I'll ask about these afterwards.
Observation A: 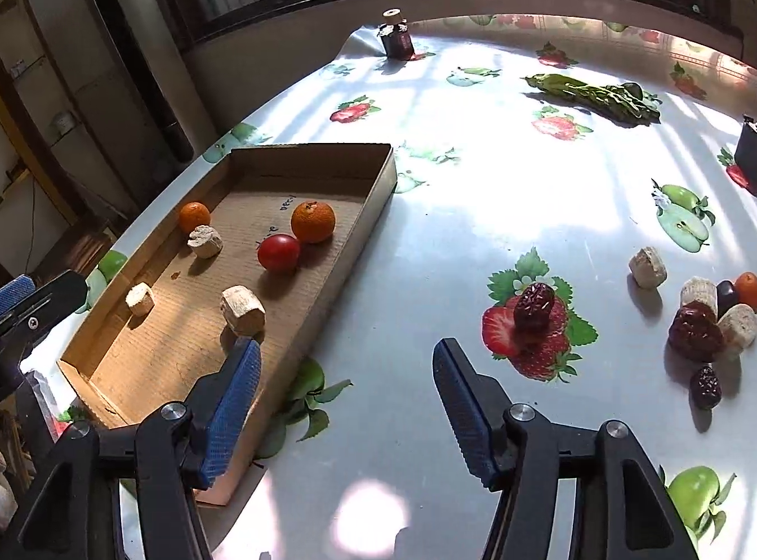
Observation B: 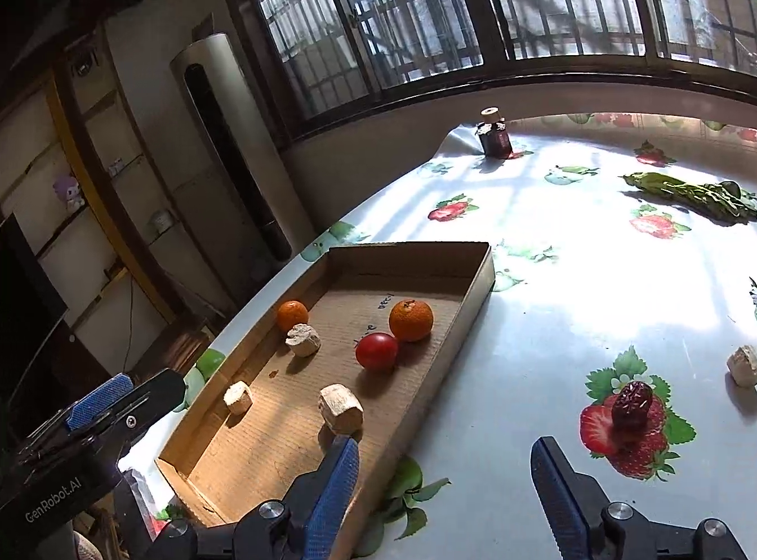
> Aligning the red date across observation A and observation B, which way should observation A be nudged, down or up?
down
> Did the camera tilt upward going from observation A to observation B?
yes
